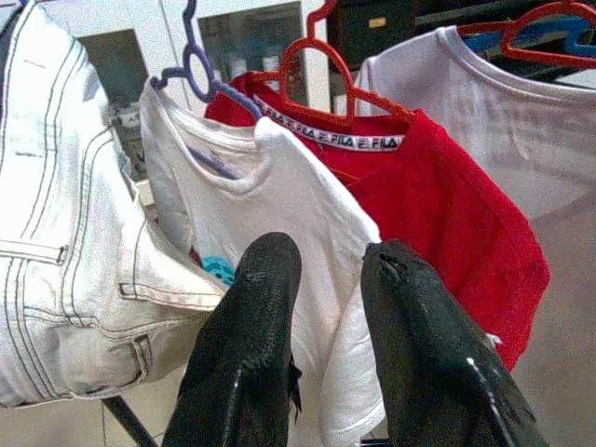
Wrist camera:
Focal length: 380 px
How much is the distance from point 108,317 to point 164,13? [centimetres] Best guess: 73.7 centimetres.
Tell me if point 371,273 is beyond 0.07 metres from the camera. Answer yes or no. Yes
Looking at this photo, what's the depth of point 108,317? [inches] Around 9.2 inches.
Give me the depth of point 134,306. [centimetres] 23.2 centimetres from the camera.
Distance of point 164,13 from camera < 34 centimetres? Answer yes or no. No
